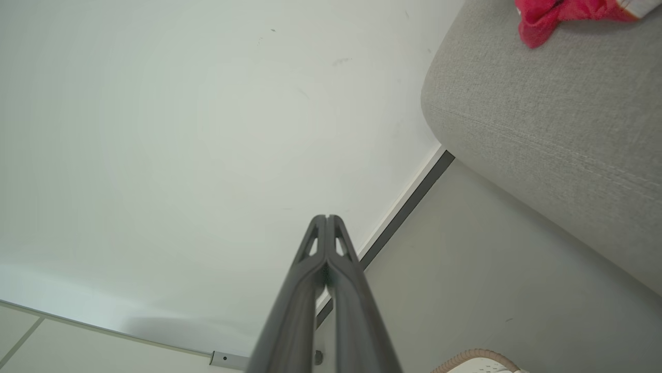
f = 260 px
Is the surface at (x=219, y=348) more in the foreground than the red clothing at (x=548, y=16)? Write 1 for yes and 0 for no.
0
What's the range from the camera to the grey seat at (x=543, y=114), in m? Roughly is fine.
0.20 metres.
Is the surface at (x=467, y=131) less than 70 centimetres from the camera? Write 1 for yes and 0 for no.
1
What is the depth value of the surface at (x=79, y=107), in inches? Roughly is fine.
23 inches.
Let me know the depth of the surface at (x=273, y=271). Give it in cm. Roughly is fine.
91 centimetres.
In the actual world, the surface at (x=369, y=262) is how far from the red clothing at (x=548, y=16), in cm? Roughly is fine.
83 centimetres.
